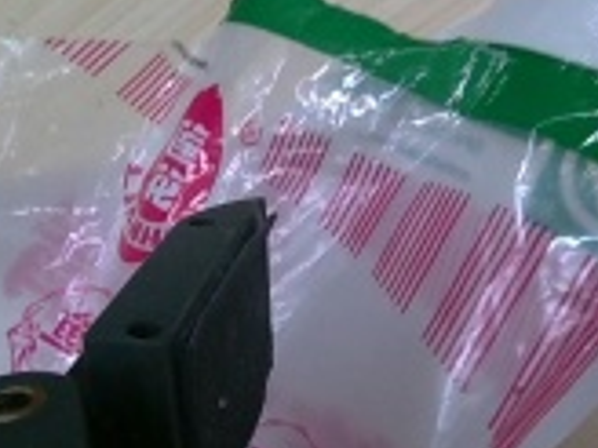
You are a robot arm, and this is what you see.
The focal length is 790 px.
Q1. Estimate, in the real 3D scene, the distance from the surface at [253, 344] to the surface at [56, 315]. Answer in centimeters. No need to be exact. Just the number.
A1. 4

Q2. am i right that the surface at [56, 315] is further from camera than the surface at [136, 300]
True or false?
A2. True

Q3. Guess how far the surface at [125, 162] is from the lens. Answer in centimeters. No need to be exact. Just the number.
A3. 13

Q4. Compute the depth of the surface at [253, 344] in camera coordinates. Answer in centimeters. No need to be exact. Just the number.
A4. 9

